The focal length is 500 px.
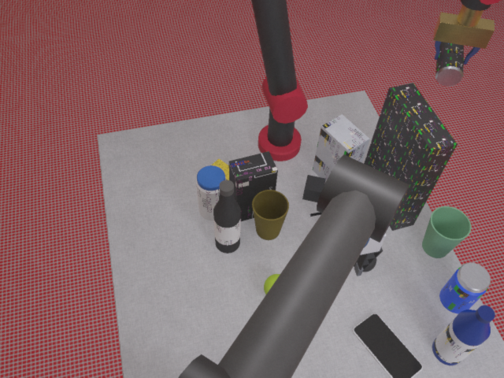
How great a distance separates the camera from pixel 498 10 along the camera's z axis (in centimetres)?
339.0

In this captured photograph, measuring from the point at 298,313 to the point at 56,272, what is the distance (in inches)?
71.91

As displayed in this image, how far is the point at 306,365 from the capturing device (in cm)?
104.8

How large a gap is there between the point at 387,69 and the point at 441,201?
956 millimetres

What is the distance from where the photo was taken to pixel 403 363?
1048 mm

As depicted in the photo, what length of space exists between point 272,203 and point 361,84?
1927 mm

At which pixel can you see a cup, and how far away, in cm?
(448, 227), 120.1 cm

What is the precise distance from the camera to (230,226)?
3.607ft

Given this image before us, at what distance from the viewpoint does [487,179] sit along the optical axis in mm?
2539

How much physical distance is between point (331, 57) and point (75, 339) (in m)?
2.116

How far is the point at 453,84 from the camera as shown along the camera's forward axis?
50.80 inches

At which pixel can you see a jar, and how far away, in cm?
[209, 190], 114.2 cm

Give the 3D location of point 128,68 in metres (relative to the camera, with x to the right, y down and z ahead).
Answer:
(-0.721, -0.708, 2.951)

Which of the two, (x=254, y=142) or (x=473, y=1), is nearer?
(x=473, y=1)

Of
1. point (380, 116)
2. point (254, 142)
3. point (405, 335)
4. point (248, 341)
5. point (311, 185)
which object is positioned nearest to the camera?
point (248, 341)

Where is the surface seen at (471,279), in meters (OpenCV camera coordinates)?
(0.451, 0.187, 1.038)

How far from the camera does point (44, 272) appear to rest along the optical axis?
7.133 feet

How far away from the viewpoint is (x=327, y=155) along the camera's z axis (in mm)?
1253

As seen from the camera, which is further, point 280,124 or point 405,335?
point 280,124
